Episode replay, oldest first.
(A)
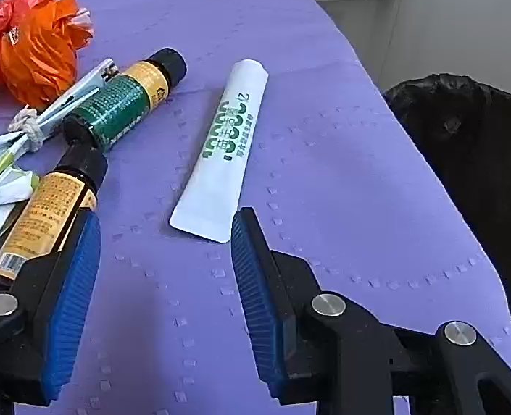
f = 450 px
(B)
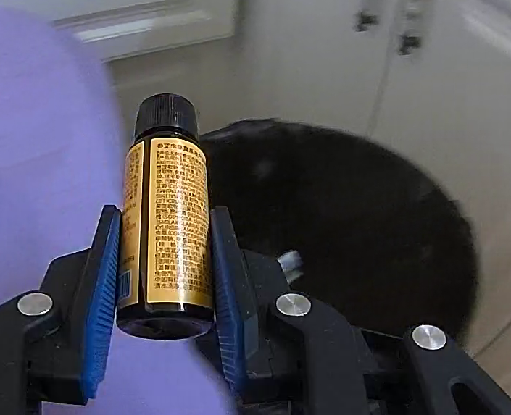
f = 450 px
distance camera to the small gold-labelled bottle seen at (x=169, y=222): 10.7 cm.
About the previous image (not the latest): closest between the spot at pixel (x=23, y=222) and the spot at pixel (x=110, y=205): The spot at pixel (x=23, y=222).
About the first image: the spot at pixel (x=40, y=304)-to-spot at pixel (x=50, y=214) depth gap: 6.2 cm.
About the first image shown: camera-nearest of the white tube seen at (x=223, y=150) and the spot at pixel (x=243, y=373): The spot at pixel (x=243, y=373).
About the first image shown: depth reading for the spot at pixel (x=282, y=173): 18.8 cm.
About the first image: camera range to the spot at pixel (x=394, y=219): 17.8 cm.
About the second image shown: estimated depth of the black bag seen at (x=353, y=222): 42.2 cm.
